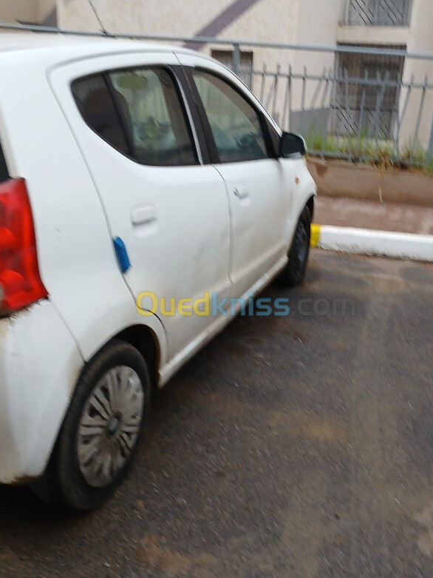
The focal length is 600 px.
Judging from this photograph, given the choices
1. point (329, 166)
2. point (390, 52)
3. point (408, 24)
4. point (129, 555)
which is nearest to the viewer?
point (129, 555)

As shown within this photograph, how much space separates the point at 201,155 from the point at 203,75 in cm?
55

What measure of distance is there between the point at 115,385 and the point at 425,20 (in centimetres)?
1932

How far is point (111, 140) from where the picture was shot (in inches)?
89.5

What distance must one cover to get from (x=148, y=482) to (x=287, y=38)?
47.8ft

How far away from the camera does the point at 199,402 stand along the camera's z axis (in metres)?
3.13

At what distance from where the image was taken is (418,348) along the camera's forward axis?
3.80 meters

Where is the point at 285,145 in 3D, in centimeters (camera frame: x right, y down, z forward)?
(45, -93, 388)

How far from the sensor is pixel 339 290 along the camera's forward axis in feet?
15.8

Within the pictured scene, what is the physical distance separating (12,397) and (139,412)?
2.37 feet

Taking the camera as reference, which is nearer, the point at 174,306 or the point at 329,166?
the point at 174,306

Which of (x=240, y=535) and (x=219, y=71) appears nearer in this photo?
(x=240, y=535)

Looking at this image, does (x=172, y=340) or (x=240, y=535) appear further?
(x=172, y=340)

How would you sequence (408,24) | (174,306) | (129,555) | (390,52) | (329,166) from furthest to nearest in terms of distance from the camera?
1. (408,24)
2. (329,166)
3. (390,52)
4. (174,306)
5. (129,555)

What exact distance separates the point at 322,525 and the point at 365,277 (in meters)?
3.18

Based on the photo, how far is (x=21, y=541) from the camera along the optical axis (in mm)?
2154

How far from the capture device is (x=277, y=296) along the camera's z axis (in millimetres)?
4603

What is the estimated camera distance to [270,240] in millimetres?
3788

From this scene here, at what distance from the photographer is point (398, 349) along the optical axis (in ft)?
12.4

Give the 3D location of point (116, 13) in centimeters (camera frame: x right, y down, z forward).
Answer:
(-269, -741, 1646)

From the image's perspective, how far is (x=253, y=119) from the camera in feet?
12.2

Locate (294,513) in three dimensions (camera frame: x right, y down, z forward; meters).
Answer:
(0.31, 0.88, 2.32)

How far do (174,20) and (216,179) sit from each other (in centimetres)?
1452
